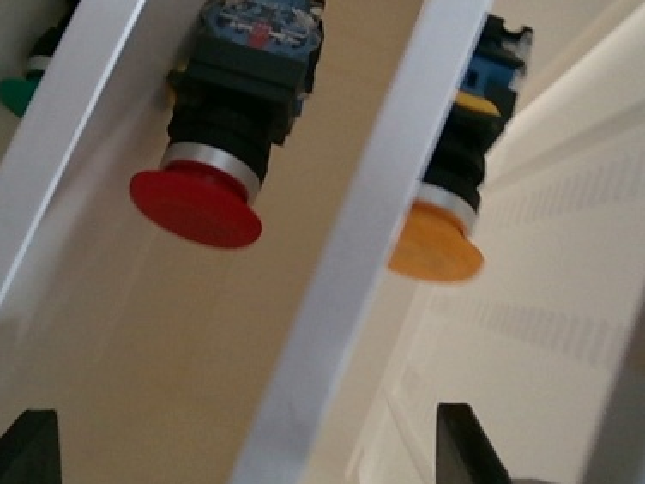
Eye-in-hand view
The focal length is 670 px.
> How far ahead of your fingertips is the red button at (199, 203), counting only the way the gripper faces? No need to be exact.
I'd say 2 cm.
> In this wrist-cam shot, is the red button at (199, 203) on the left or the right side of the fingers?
I'm going with left.
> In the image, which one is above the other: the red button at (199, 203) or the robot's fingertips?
In the image, the red button at (199, 203) is above the robot's fingertips.
